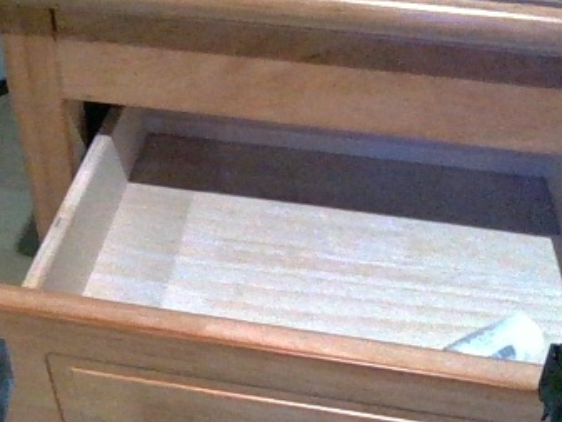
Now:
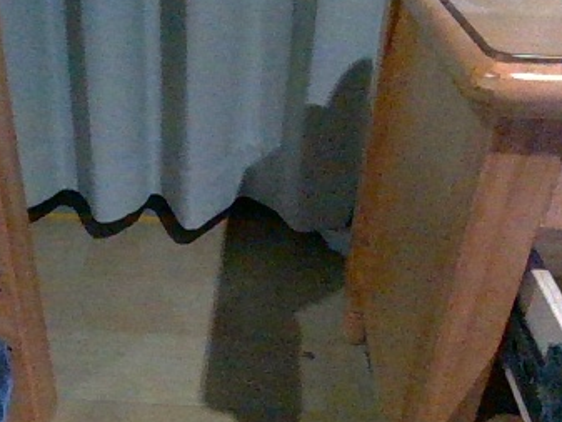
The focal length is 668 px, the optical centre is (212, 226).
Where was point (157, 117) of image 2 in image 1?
hidden
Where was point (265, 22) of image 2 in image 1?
out of view
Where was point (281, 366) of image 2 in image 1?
hidden
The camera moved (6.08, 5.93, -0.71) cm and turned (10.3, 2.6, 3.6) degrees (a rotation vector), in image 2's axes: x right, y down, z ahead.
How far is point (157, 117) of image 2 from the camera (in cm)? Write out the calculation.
Same point in image 1: hidden, so can't triangulate
Depth ≈ 98.4 cm
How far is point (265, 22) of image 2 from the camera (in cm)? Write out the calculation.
Same point in image 1: out of view, so can't triangulate
Depth ≈ 89.6 cm
